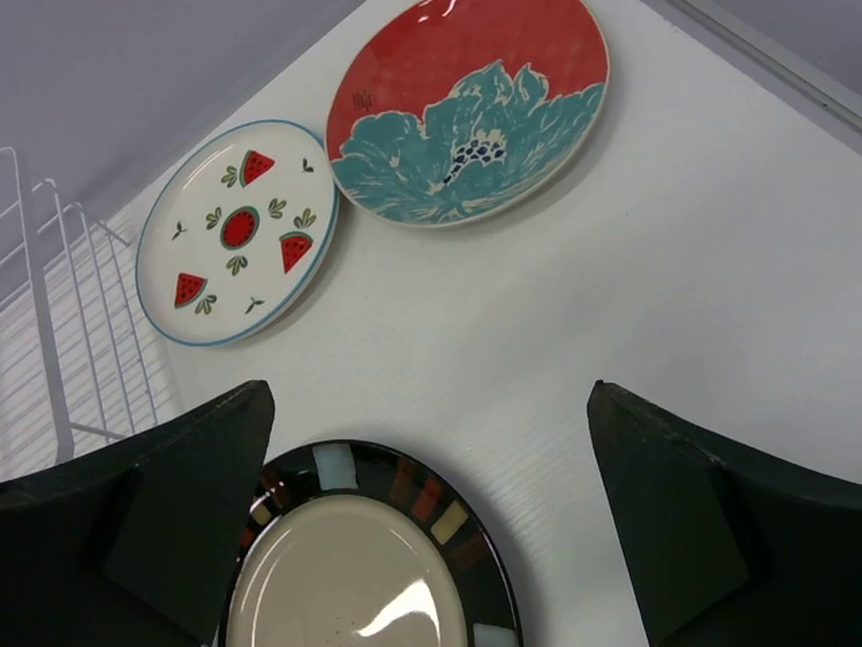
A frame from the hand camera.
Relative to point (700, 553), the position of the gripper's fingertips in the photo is higher.
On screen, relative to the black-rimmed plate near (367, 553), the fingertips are higher.
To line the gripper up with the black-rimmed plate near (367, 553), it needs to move 3.6 centimetres left.
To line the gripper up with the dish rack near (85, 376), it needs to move 30.7 centimetres left.
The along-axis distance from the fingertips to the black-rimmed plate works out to 2.2 centimetres.
